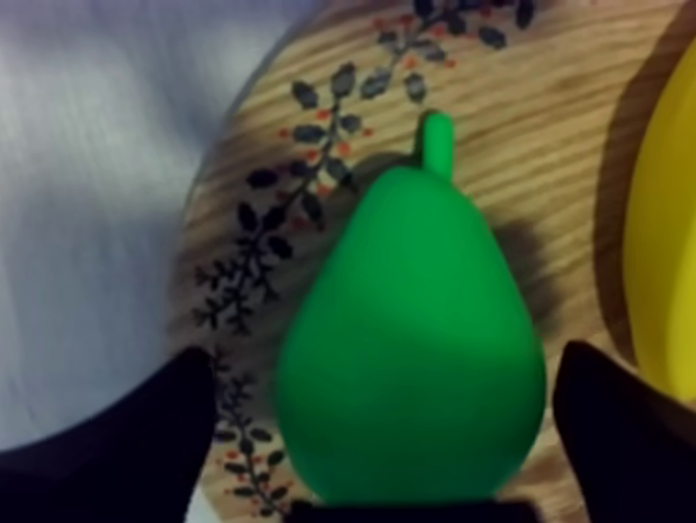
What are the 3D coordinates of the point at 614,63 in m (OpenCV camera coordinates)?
(0.076, -0.058, 0.133)

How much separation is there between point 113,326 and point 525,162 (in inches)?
5.57

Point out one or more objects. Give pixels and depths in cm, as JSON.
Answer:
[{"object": "whole pear", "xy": [406, 363], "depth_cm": 10.3}]

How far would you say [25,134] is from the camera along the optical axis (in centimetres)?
14.7

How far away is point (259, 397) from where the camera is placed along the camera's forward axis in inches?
6.62

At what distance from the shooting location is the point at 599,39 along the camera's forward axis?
13.1 cm

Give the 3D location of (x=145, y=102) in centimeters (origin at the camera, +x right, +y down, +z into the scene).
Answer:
(-6.0, -4.7, 14.6)

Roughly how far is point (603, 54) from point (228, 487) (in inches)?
7.49

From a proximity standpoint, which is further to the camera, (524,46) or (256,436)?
(256,436)

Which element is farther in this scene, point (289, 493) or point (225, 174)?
point (289, 493)

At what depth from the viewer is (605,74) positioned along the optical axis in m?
0.14

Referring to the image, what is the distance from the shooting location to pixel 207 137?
14.9 cm

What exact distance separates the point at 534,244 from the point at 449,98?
51 mm

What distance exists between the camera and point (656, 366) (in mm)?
140

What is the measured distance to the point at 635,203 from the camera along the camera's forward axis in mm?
136

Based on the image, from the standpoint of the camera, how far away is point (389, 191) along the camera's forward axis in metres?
0.12

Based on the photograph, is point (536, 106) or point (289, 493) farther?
point (289, 493)

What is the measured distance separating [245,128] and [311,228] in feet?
0.11
